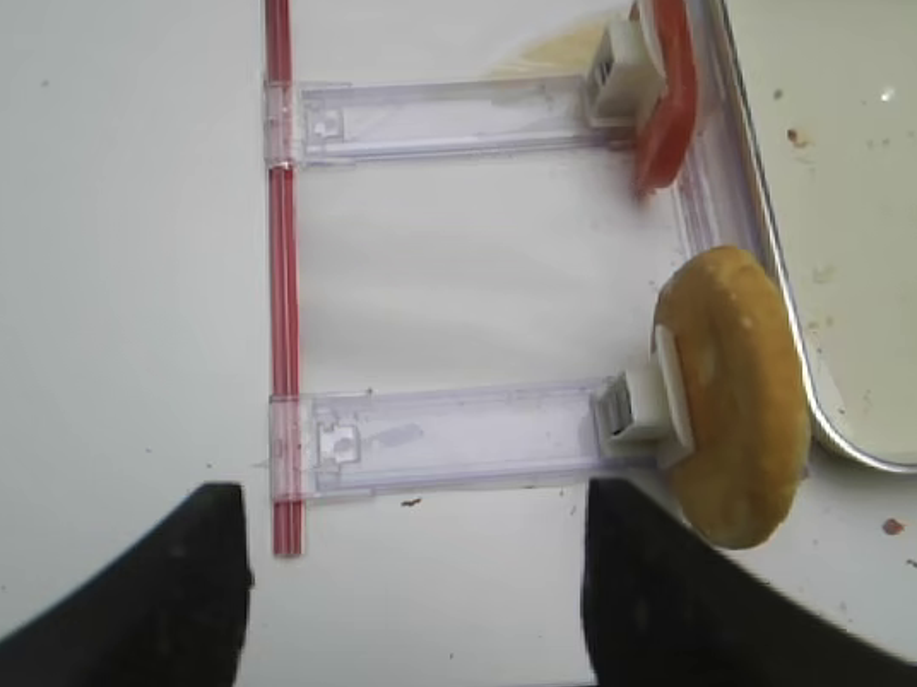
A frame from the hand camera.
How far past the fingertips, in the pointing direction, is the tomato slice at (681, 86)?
20.6 centimeters
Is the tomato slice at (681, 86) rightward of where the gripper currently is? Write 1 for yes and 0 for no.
1
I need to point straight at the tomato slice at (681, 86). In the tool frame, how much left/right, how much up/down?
right by 9.6 centimeters, up by 4.7 centimeters
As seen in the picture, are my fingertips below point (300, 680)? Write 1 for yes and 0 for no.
0
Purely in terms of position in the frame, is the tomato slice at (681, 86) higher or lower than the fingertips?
higher
